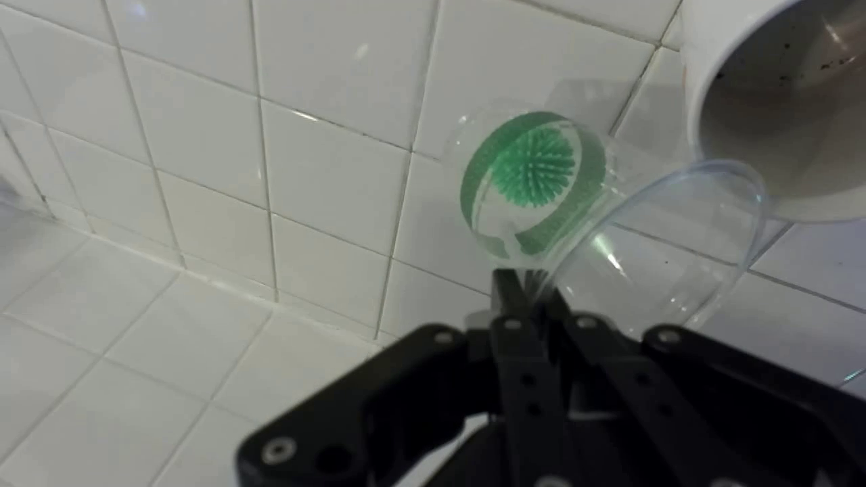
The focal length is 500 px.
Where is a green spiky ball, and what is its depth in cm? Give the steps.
Position in the image: (533, 166)
Endpoints: (504, 197), (566, 140)
Span in the image = √((566 − 504)² + (197 − 140)²) = 84 px
True span ≈ 3.0 cm
Distance from the camera = focal length × true span ÷ span in the image = 500 × 3.0 ÷ 84 = 17.9 cm
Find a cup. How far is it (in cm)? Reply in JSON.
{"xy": [774, 76], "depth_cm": 22.7}
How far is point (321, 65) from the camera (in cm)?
31.5
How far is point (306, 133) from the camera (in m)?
0.358
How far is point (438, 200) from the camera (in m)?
0.362
